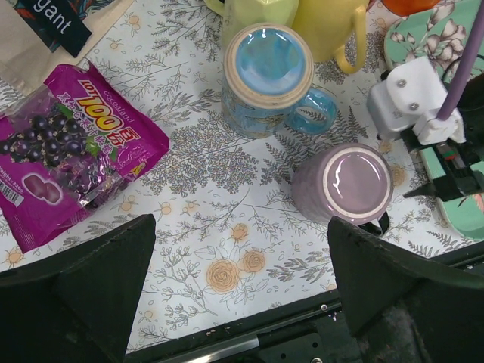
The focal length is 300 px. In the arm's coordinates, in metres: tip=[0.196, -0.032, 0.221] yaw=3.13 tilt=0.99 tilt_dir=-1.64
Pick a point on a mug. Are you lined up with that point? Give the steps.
Mug: pixel (268, 94)
Spot straight below the gripper: (226, 220)
Gap right in the picture ~ 0.031 m
Gap up in the picture ~ 0.112 m
Picture right, in the arm's axes = (cos(yaw), sin(yaw)) = (cos(3.13), sin(3.13)) = (-1.000, 0.012)
Picture up, in the arm's axes = (-sin(yaw), cos(yaw)) = (-0.012, -1.000)
Move = gap right * picture right + gap up * picture up = 0.031 * (-1.000, 0.012) + 0.112 * (-0.012, -1.000) = (-0.032, -0.112) m
New position = tip + move = (0.196, -0.032) + (-0.032, -0.112) = (0.164, -0.144) m
Distance to move = sqrt((-0.032)**2 + (-0.112)**2) = 0.116 m
Lined up (within 0.02 m)? 0.116 >= 0.02, so no
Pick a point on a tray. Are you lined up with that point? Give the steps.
Tray: pixel (435, 33)
Spot straight below the gripper: (226, 220)
Gap right in the picture ~ 0.285 m
Gap up in the picture ~ 0.259 m
Picture right, in the arm's axes = (cos(yaw), sin(yaw)) = (cos(3.13), sin(3.13)) = (-1.000, 0.012)
Picture up, in the arm's axes = (-sin(yaw), cos(yaw)) = (-0.012, -1.000)
Move = gap right * picture right + gap up * picture up = 0.285 * (-1.000, 0.012) + 0.259 * (-0.012, -1.000) = (-0.288, -0.256) m
New position = tip + move = (0.196, -0.032) + (-0.288, -0.256) = (-0.092, -0.288) m
Distance to move = sqrt((-0.288)**2 + (-0.256)**2) = 0.385 m
Lined up (within 0.02 m)? 0.385 >= 0.02, so no
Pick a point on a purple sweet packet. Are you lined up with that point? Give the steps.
Purple sweet packet: pixel (76, 143)
Spot straight below the gripper: (226, 220)
Gap right in the picture ~ -0.150 m
Gap up in the picture ~ 0.074 m
Picture right, in the arm's axes = (cos(yaw), sin(yaw)) = (cos(3.13), sin(3.13)) = (-1.000, 0.012)
Picture up, in the arm's axes = (-sin(yaw), cos(yaw)) = (-0.012, -1.000)
Move = gap right * picture right + gap up * picture up = -0.150 * (-1.000, 0.012) + 0.074 * (-0.012, -1.000) = (0.149, -0.076) m
New position = tip + move = (0.196, -0.032) + (0.149, -0.076) = (0.345, -0.108) m
Distance to move = sqrt(0.149**2 + (-0.076)**2) = 0.167 m
Lined up (within 0.02 m)? 0.167 >= 0.02, so no
